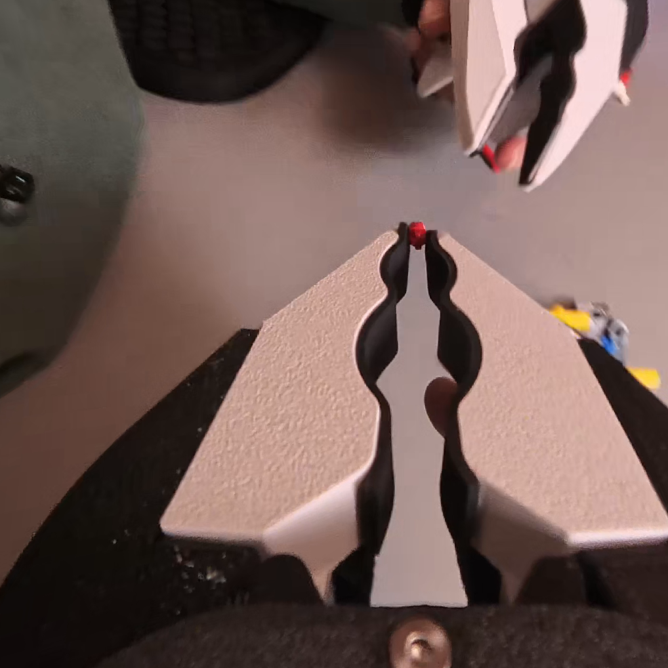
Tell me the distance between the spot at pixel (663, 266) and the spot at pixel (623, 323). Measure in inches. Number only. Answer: 1.9
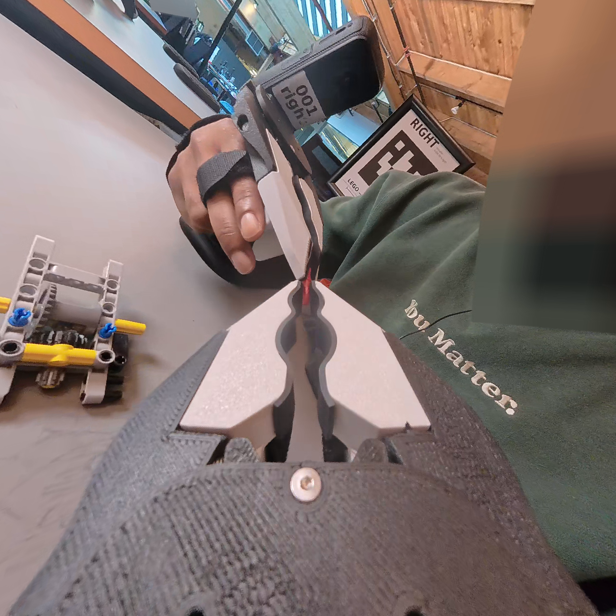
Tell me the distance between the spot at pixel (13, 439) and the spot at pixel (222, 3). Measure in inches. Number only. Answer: 233.0
